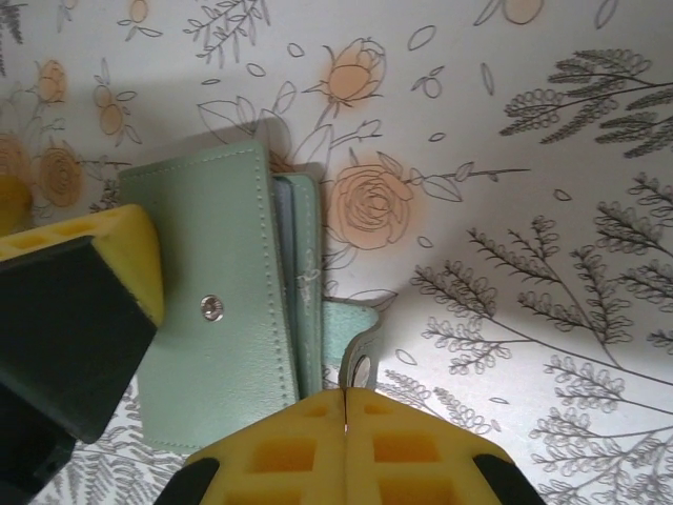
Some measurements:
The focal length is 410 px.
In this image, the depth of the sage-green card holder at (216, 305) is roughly 13.4 centimetres.
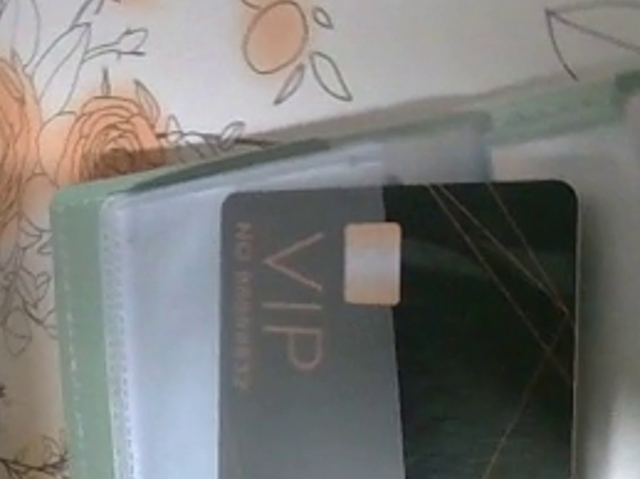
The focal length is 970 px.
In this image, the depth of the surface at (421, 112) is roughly 14.3 centimetres.
